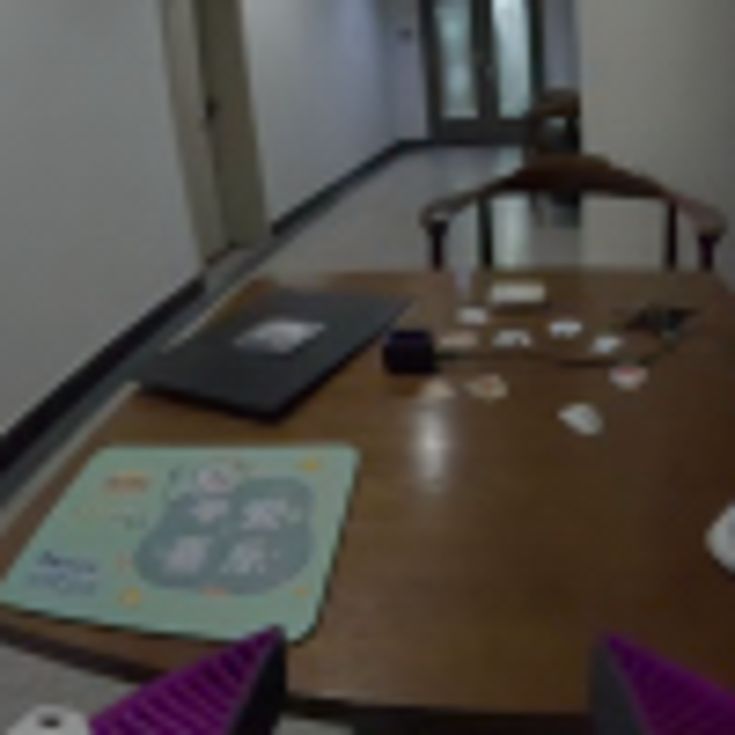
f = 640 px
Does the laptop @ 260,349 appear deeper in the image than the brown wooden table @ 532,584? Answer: Yes
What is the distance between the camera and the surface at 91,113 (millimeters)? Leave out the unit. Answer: 2367
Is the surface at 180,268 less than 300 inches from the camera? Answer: Yes
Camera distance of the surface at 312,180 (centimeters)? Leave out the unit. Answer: 493.8
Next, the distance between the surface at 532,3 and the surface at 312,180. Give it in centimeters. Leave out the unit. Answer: 351.8
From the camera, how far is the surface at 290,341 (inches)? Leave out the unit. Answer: 29.2
